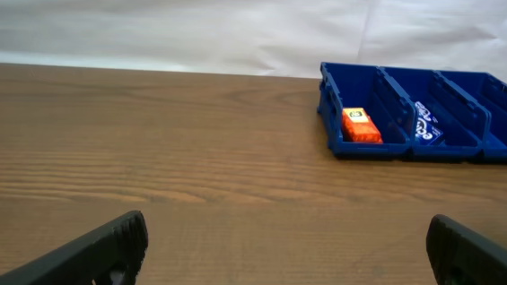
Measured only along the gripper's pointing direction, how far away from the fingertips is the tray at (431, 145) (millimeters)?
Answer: 268 millimeters.
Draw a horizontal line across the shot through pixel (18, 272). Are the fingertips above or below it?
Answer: Above.
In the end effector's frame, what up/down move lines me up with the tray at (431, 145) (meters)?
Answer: Down: 0.120 meters.
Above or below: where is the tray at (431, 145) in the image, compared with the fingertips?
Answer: Above.
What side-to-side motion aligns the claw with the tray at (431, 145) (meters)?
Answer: Right: 0.180 meters.
